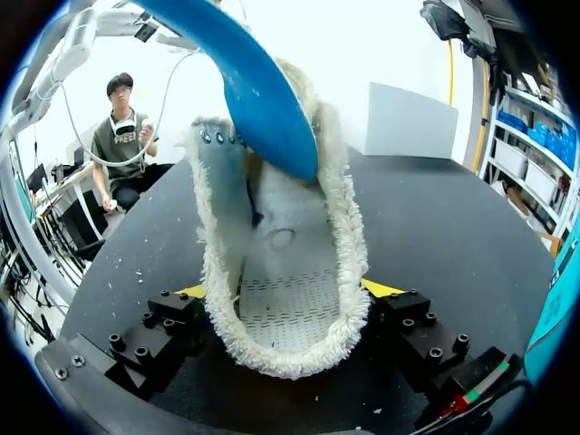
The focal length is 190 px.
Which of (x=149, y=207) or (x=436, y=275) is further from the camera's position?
(x=149, y=207)

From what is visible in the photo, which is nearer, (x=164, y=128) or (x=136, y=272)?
(x=136, y=272)

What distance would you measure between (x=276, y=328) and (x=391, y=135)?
36.9cm

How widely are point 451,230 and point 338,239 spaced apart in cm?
16.6

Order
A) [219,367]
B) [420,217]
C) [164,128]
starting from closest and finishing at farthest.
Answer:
[219,367] → [420,217] → [164,128]

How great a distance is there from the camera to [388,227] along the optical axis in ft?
0.535

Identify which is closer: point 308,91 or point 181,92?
point 308,91

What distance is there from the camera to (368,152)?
0.327m

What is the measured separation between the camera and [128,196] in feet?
2.667

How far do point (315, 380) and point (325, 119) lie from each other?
13.7 centimetres

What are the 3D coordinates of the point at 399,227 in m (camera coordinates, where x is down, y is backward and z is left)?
(0.011, -0.162, -0.102)

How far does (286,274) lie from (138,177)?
128.4 centimetres

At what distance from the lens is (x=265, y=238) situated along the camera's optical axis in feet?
0.441

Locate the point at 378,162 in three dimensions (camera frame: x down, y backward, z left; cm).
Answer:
(-9.1, -29.7, -14.8)

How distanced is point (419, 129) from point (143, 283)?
490mm

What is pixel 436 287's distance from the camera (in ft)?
0.341

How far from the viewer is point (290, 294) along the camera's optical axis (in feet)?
0.323

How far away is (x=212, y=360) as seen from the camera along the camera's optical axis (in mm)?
74

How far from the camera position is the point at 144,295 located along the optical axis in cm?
10.3

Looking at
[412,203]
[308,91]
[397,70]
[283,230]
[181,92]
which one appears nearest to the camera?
[308,91]

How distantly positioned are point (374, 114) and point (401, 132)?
2.92 inches

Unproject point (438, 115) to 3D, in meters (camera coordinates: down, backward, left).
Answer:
(-0.222, -0.288, -0.323)

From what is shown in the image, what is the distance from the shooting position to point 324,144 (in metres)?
0.093
